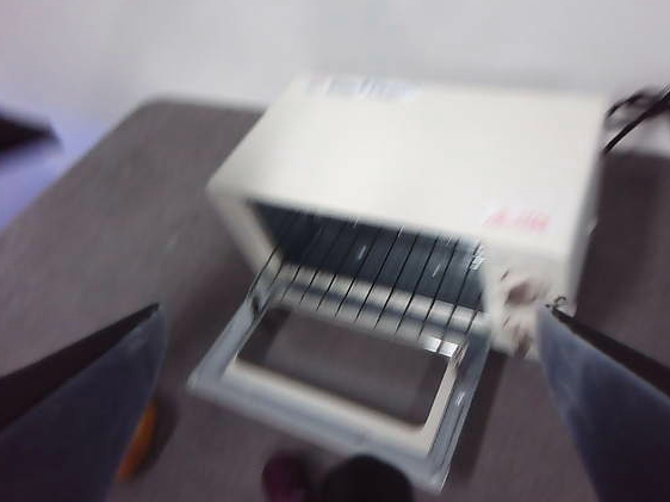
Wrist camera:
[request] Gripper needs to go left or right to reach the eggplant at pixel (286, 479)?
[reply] Left
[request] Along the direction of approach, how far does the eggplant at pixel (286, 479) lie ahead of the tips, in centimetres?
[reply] 27.3 cm
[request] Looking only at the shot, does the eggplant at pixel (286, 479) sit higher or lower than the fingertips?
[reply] Lower
